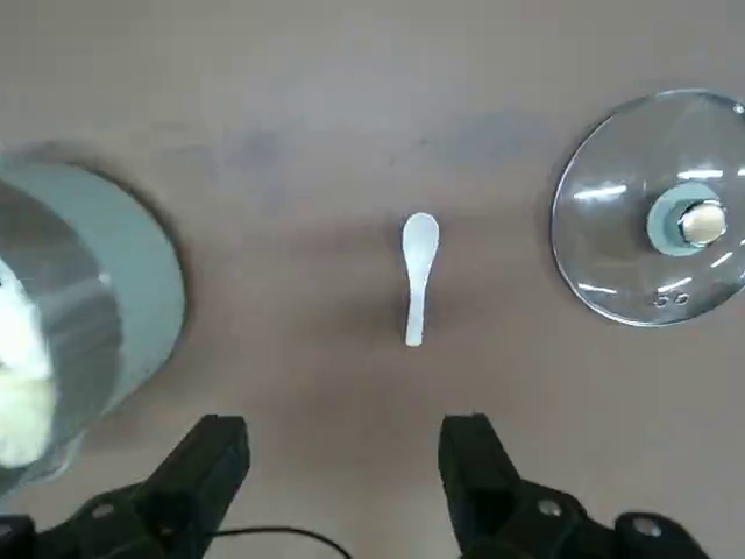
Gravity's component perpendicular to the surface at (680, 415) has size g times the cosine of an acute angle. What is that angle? 0°.
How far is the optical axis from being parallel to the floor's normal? 14°.
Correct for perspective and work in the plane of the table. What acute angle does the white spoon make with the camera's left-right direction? 90°.
